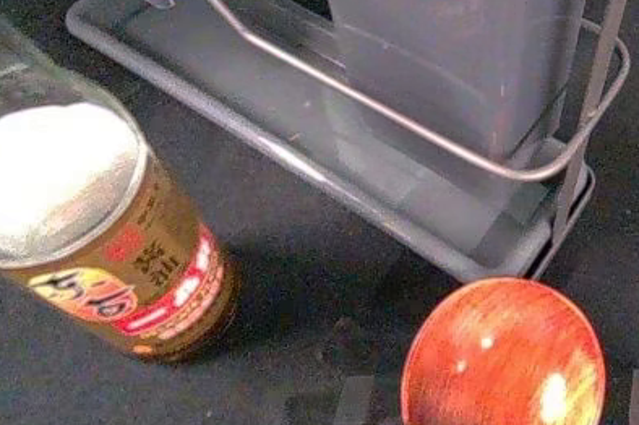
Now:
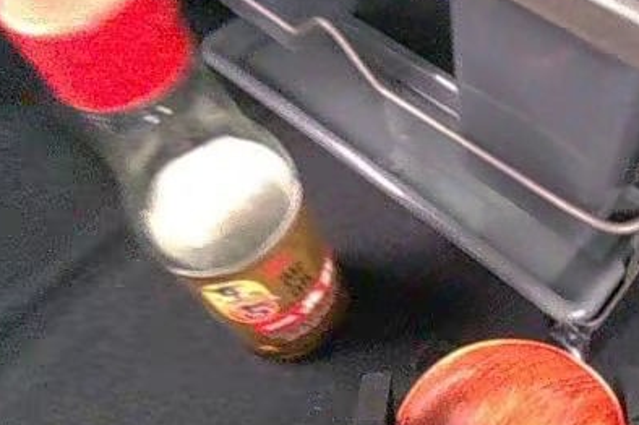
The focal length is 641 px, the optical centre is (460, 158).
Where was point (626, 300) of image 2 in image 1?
[557, 265]
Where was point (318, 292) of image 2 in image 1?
[193, 280]
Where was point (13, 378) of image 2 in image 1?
out of view
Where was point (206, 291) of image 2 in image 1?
[36, 285]
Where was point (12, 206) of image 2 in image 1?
out of view
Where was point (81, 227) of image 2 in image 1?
out of view
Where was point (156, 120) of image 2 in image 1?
out of view
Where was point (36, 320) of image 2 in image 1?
out of view
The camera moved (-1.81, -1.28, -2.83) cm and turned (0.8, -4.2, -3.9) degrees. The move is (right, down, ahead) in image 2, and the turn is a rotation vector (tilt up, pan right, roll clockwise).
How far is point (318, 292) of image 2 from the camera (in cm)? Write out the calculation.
Same point in image 1: (193, 280)
Lens distortion: small
Without the rotation = (193, 280) rotated by (-0.8, 4.2, 3.9) degrees = (238, 269)
Disparity in x = 238 - 318 = -80 px
Pixels from centre = 238 - 460 = -222 px
Depth = (focal length * move right - pixels from centre * move ahead) / disparity = (641 * (-1.81) - (-222) * (-2.83)) / (-80) = (-1160.21 - 628.26) / (-80) = -1788.47 / (-80) = 22.4 cm
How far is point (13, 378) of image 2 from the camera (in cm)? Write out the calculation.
Same point in image 1: out of view, so can't triangulate
Depth: about 24.8 cm
